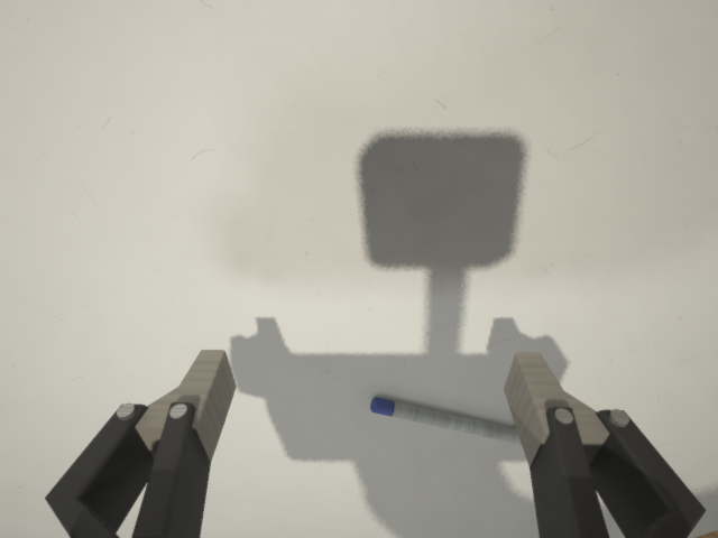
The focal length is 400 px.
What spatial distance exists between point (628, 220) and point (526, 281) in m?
0.044

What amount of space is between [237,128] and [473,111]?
78mm

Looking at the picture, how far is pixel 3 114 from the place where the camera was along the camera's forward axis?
13.1 cm

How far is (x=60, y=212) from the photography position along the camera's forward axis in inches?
6.03

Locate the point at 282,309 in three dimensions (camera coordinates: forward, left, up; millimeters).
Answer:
(184, 35, -19)

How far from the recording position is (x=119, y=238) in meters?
0.160

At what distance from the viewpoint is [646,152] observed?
139 mm

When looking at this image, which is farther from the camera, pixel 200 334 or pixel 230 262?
pixel 200 334

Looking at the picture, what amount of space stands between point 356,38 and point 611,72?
7.9cm

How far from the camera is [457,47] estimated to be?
0.120 m

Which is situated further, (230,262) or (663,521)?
(230,262)

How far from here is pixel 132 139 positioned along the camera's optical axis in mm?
136

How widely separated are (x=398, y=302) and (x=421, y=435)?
112 mm

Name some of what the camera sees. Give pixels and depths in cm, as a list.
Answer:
- pen (443, 420): 22.6 cm

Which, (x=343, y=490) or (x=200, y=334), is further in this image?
(x=343, y=490)

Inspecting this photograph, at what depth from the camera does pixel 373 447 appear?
0.256 m

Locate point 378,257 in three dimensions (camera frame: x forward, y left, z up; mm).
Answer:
(166, -8, 5)

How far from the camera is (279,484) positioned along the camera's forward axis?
0.286 meters
